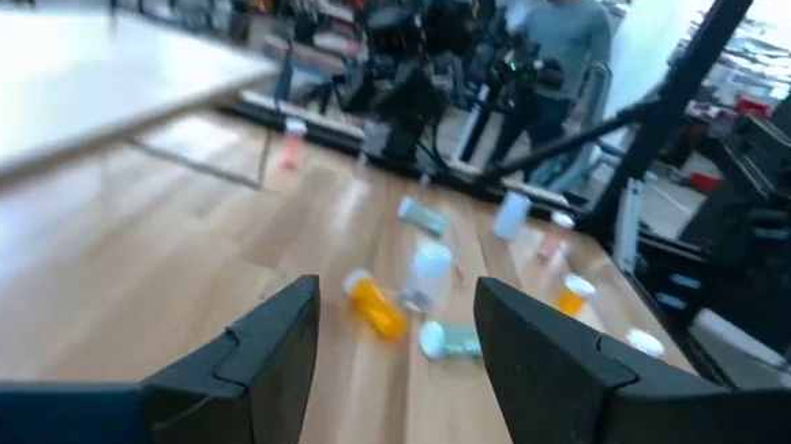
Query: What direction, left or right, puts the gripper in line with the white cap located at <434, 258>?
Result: I'd say right.
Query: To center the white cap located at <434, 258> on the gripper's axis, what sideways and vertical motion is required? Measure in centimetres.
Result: The sideways and vertical offset from the gripper's axis to the white cap located at <434, 258> is 5.1 cm to the right and 11.2 cm down.
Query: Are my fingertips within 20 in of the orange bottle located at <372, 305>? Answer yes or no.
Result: Yes.
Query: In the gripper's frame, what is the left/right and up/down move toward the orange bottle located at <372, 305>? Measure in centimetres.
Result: Shift 0.5 cm to the left and 14.4 cm down.
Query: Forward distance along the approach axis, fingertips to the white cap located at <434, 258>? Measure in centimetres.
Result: That'd be 26.8 cm.
